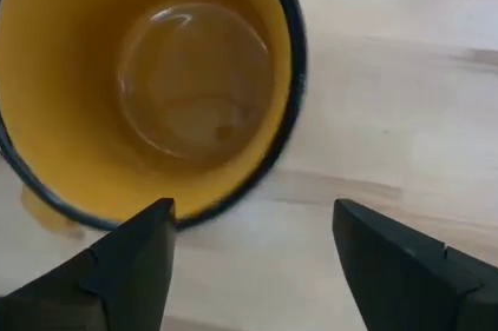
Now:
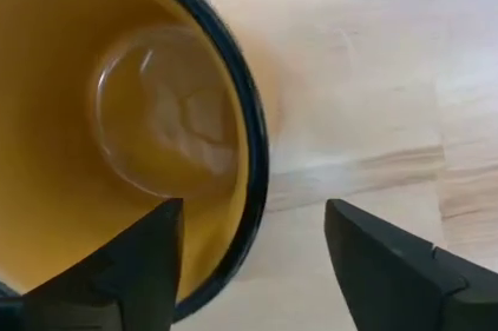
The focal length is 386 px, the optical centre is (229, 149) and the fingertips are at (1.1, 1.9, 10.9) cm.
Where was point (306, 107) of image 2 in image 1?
[305, 119]
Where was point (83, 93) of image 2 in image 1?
[128, 32]
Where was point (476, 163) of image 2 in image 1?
[424, 211]
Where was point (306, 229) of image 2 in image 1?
[269, 221]
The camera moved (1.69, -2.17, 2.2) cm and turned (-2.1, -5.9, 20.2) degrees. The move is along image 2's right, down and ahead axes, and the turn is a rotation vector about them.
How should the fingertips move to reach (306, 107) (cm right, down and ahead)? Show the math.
Match in image 1: (305, 119)
Lens distortion: small
Corrected for the turn = (305, 119) rotated by (2.1, 5.9, -20.2) degrees = (329, 72)
Parallax in y = 72 - 107 = -35 px
Pixels from centre = 72 - 149 = -77 px
Depth = (focal length * move down - pixels from centre * move ahead) / parallax = (386 * (-2.17) - (-77) * 2.2) / (-35) = (-837.62 - (-169.4)) / (-35) = -668.22 / (-35) = 19.1 cm
Right of the camera = (x - centre x) * depth / focal length = (306 - 229) * 19.1 / 386 = 3.8 cm
Down from the camera = (y - centre y) * depth / focal length = (107 - 149) * 19.1 / 386 = -2.1 cm
From the fingertips = (right, down, depth) - fingertips = (3.8, -2.1, 19.1) - (1.1, 1.9, 10.9) = (2.7, -4.0, 8.2) cm
Is that point where the fingertips would close? no
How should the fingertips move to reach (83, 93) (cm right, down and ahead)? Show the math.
Match in image 1: (128, 32)
Lens distortion: small
Corrected for the turn = (128, 32) rotated by (2.1, 5.9, -20.2) degrees = (132, 55)
Parallax in x = 132 - 83 = 49 px
Pixels from centre = 132 - 229 = -97 px
Depth = (focal length * move right - pixels from centre * move ahead) / parallax = (386 * 1.69 - (-97) * 2.2) / 49 = (652.34 - (-213.4)) / 49 = 865.74 / 49 = 17.7 cm
Right of the camera = (x - centre x) * depth / focal length = (83 - 229) * 17.7 / 386 = -6.7 cm
Down from the camera = (y - centre y) * depth / focal length = (93 - 149) * 17.7 / 386 = -2.6 cm
From the fingertips = (right, down, depth) - fingertips = (-6.7, -2.6, 17.7) - (1.1, 1.9, 10.9) = (-7.8, -4.5, 6.8) cm
Is that point where the fingertips would close? no
